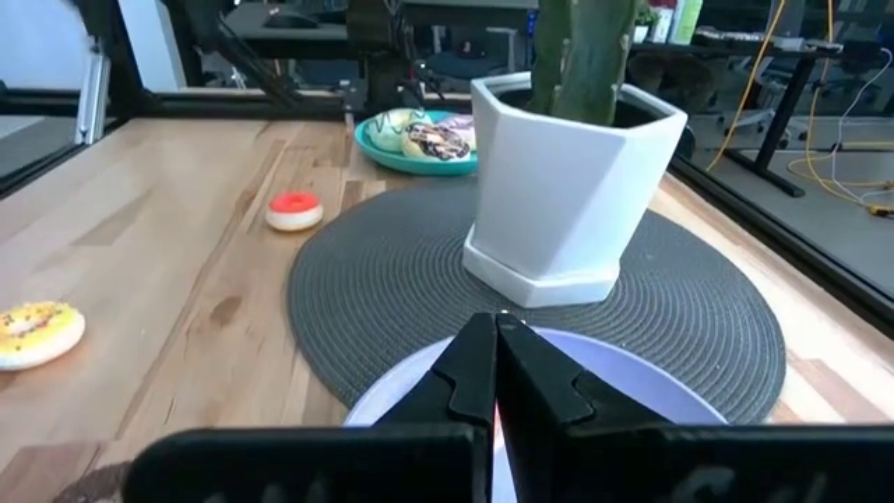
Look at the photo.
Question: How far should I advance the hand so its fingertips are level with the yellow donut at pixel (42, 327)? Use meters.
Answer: approximately 0.137 meters

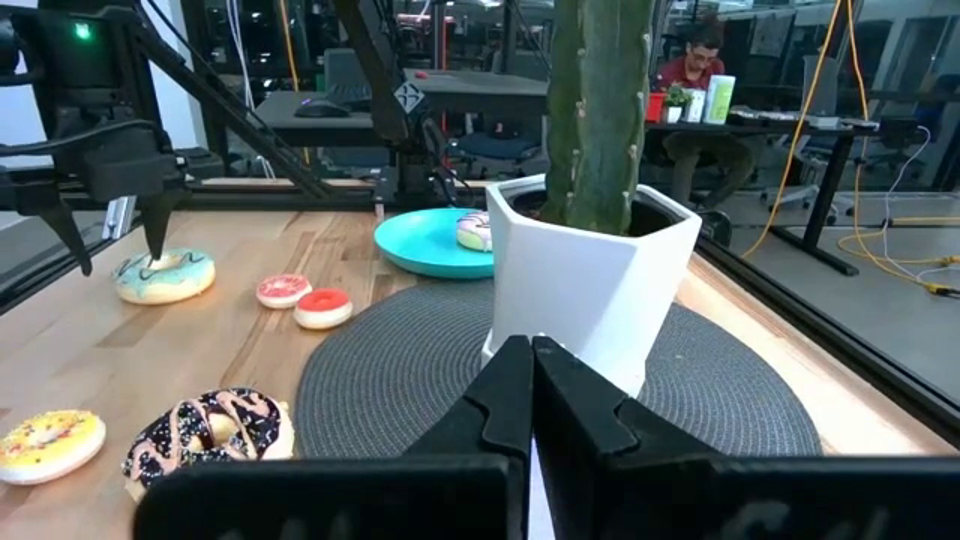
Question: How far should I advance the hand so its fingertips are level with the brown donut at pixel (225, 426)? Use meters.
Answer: approximately 0.133 meters

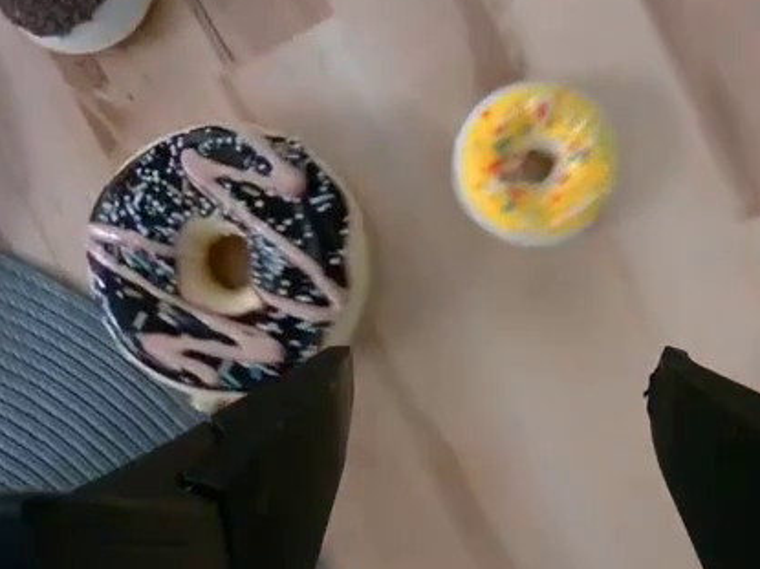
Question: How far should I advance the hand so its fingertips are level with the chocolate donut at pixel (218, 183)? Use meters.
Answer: approximately 0.064 meters

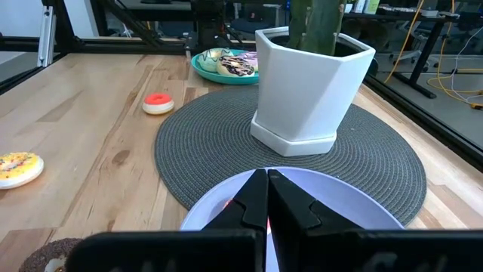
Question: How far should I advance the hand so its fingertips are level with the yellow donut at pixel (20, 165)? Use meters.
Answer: approximately 0.140 meters

